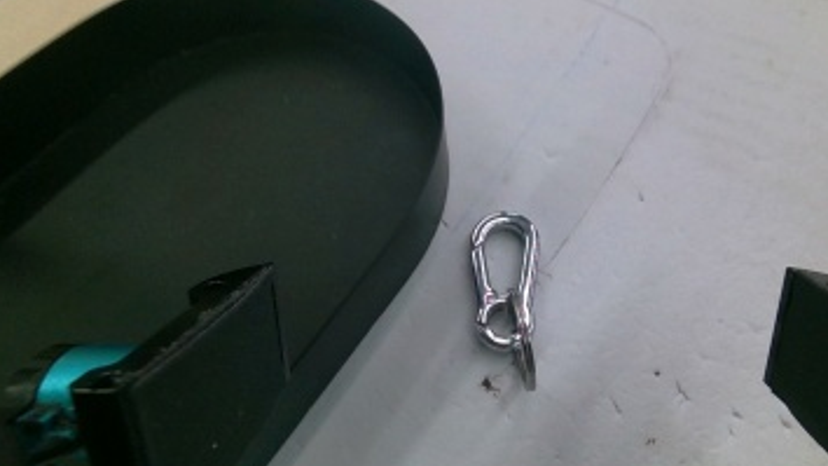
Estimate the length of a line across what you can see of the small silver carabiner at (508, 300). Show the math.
Real span ≈ 1.8 cm
Endpoints: (478, 300), (532, 300)
Span in pixels = 532 − 478 = 54 px
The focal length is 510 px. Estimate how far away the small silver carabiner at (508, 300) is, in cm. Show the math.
Depth = focal length × real span ÷ span in pixels = 510 × 1.8 ÷ 54 = 17.0 cm
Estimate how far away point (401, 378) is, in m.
0.158
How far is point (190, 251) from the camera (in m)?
0.177
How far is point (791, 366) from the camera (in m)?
0.089
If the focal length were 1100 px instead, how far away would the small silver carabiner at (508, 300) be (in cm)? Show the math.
Depth = focal length × real span ÷ span in pixels = 1100 × 1.8 ÷ 54 = 36.7 cm
